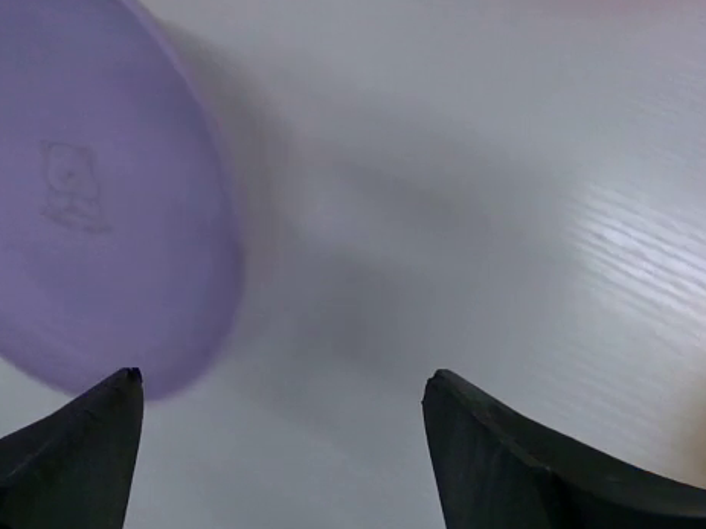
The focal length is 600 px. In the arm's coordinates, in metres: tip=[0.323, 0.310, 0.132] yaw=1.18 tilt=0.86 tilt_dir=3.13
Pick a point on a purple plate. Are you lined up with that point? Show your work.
Purple plate: at (40, 182)
Spot straight below the gripper: (407, 319)
Offset right in the picture ≈ -0.144 m
Offset up in the picture ≈ 0.063 m
Picture right, in the arm's axes = (cos(yaw), sin(yaw)) = (cos(1.18), sin(1.18)) = (0.381, 0.925)
Picture up, in the arm's axes = (-sin(yaw), cos(yaw)) = (-0.925, 0.381)
Move = offset right · picture right + offset up · picture up = -0.144 · (0.381, 0.925) + 0.063 · (-0.925, 0.381) = (-0.113, -0.109) m
Goal = tip + move = (0.323, 0.310) + (-0.113, -0.109) = (0.210, 0.201) m
Distance to move = √((-0.113)² + (-0.109)²) = 0.157 m
Lined up (within 0.02 m)? 0.157 ≥ 0.02, so no
